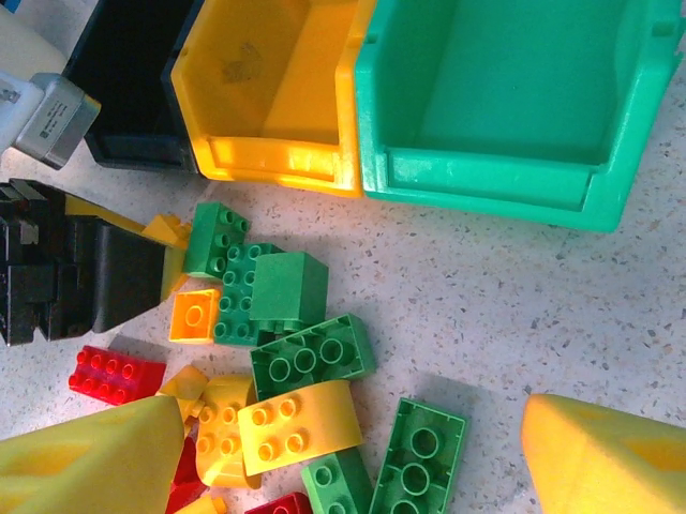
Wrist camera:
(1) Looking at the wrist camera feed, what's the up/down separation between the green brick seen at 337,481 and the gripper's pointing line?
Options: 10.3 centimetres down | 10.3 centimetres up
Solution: 10.3 centimetres down
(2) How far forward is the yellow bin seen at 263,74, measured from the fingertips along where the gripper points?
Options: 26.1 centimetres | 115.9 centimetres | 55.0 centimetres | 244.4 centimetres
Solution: 26.1 centimetres
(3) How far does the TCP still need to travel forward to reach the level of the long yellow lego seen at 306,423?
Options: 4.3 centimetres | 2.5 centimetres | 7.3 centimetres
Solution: 7.3 centimetres
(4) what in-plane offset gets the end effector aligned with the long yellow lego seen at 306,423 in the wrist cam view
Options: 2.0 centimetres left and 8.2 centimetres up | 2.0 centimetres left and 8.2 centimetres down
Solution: 2.0 centimetres left and 8.2 centimetres down
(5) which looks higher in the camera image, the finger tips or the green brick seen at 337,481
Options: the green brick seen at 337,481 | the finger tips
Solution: the finger tips
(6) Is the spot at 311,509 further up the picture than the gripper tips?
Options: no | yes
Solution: no
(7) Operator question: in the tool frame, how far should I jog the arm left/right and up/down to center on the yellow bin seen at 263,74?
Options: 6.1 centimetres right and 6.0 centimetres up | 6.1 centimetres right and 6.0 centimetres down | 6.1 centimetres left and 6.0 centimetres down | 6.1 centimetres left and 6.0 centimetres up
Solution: 6.1 centimetres left and 6.0 centimetres up
